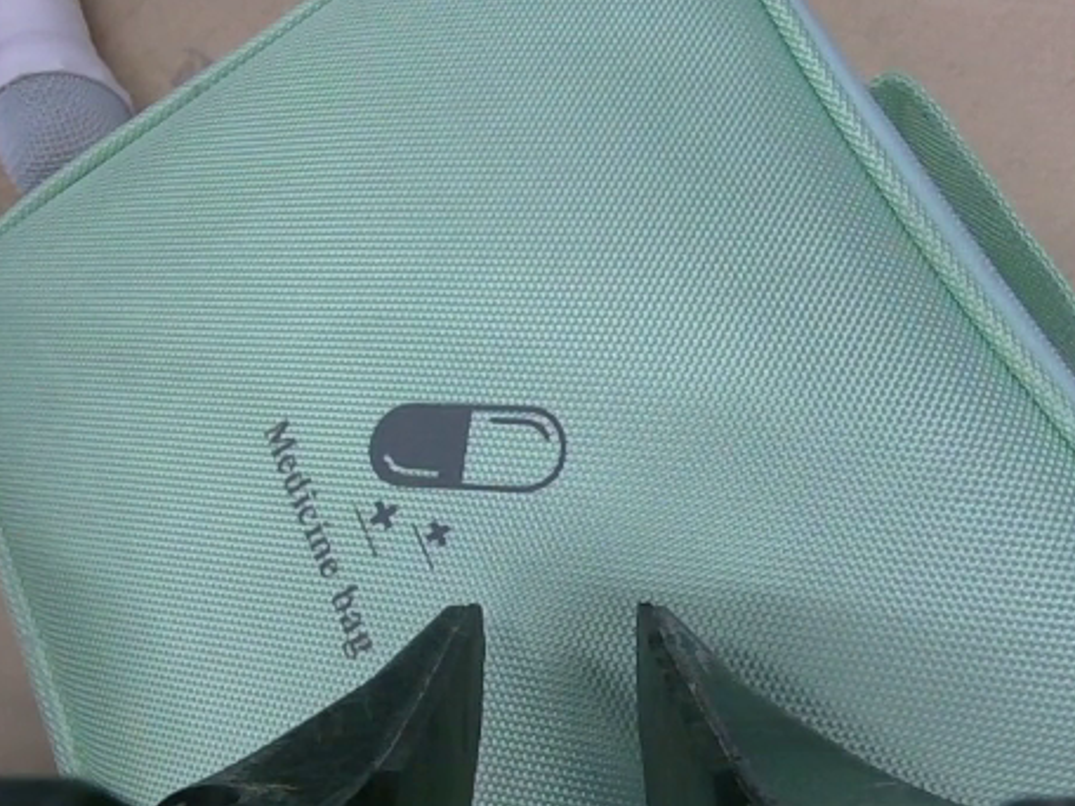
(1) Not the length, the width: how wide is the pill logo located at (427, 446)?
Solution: ~1.6 centimeters
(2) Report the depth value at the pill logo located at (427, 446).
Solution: ~18.1 centimeters
